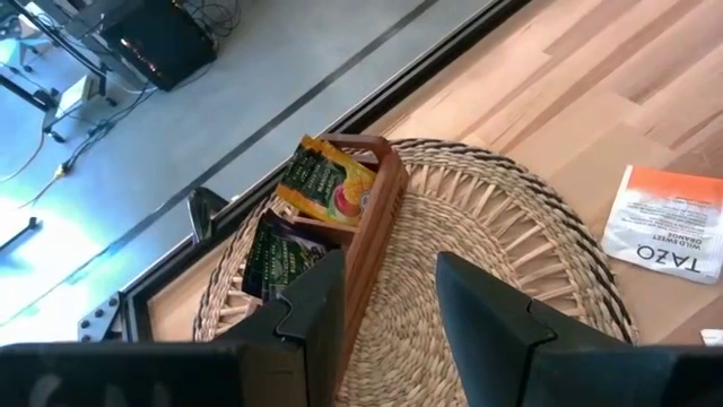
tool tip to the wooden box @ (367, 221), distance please about 18.8 cm
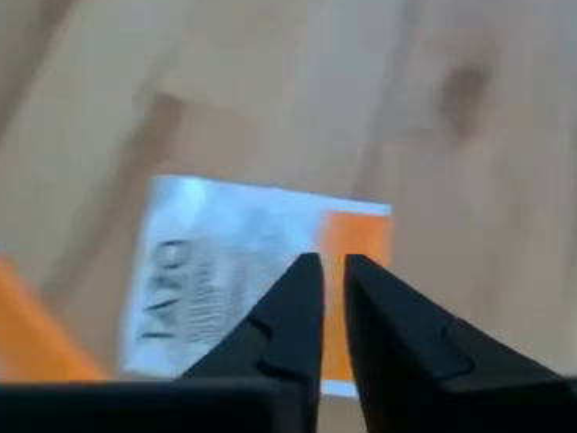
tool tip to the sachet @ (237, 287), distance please about 6.6 cm
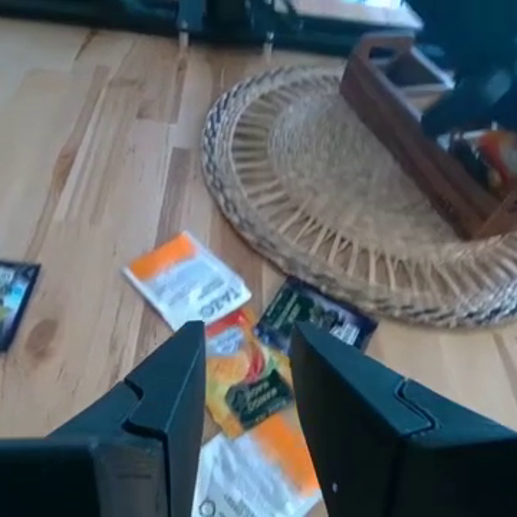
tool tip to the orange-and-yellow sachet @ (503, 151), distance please about 36.3 cm
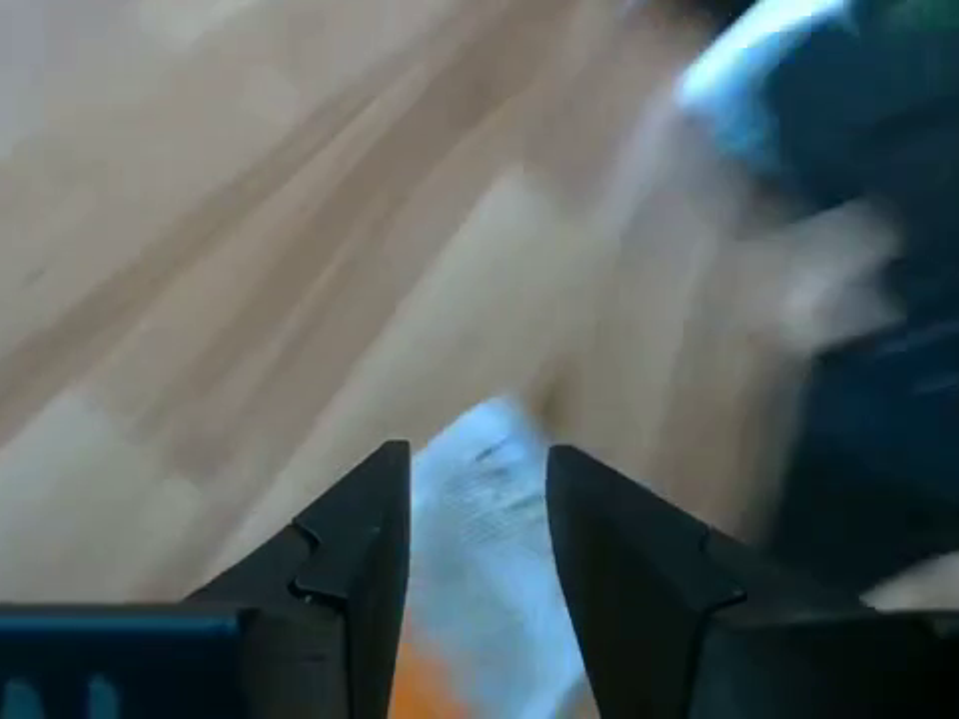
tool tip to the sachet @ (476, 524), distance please about 4.6 cm
